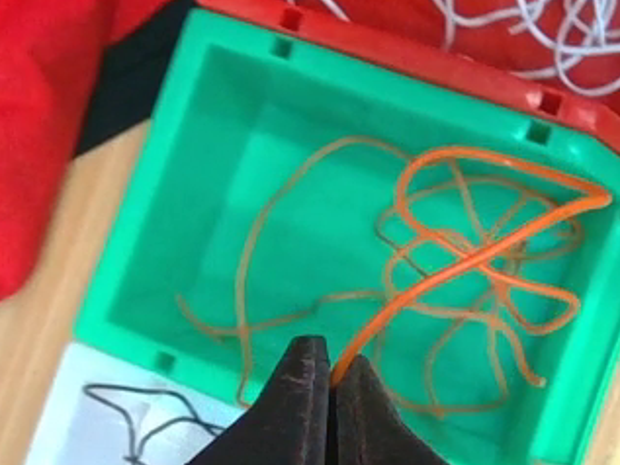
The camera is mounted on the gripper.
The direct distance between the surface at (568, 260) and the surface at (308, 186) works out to 110 mm.
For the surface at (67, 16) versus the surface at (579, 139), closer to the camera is the surface at (579, 139).
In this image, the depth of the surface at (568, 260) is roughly 327 mm.
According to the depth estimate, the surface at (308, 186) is 355 mm from the camera.
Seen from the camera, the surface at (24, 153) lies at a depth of 346 mm.
